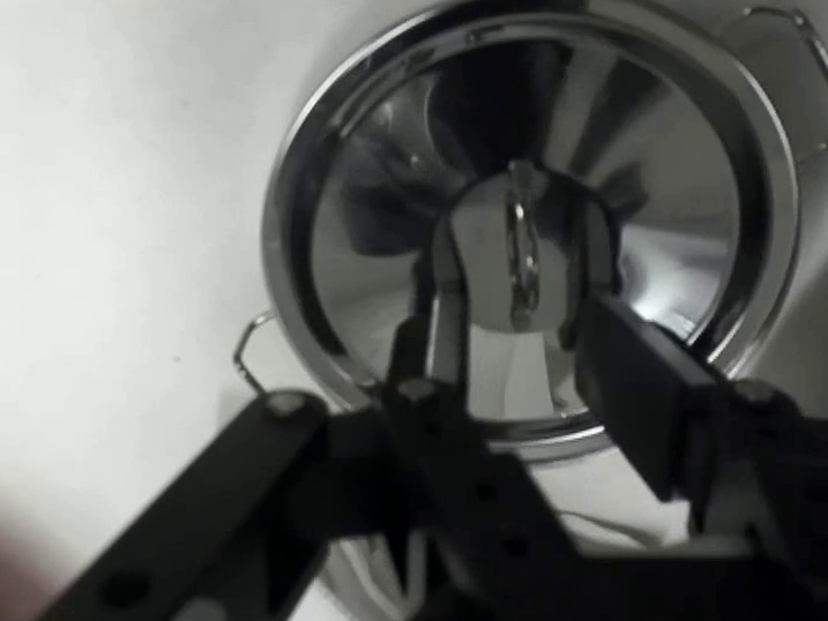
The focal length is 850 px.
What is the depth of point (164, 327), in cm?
21.9
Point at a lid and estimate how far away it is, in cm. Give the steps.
Pixel: (541, 102)
Opposite edges: (284, 146), (786, 277)
Size in pixels = √((786 - 284)² + (277 - 146)²) = 519 px
True size ≈ 11.2 cm
Depth = focal length × true size / size in pixels = 850 × 11.2 / 519 = 18.3 cm
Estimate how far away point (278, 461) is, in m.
0.108
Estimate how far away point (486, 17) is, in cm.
17.0
